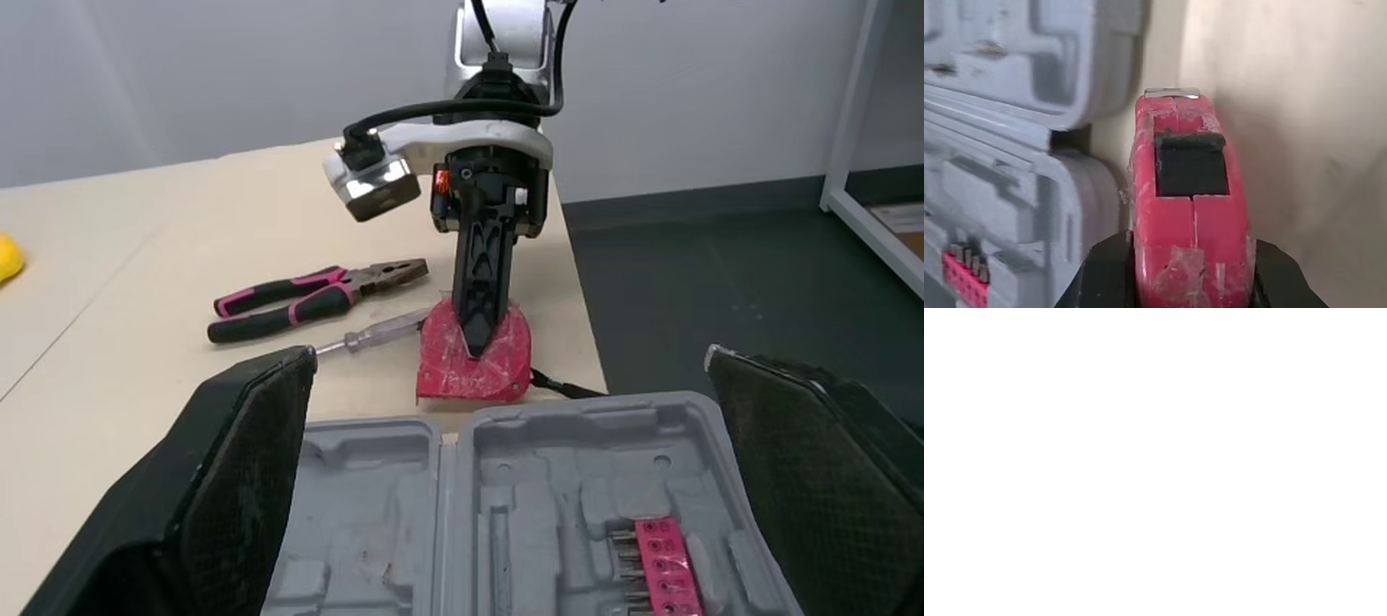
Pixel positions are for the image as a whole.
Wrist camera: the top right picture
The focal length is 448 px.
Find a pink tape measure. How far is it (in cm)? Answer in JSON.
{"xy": [1189, 265], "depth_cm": 6.5}
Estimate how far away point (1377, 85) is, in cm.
8.6
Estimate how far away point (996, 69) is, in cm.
15.1
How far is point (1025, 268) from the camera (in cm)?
17.1
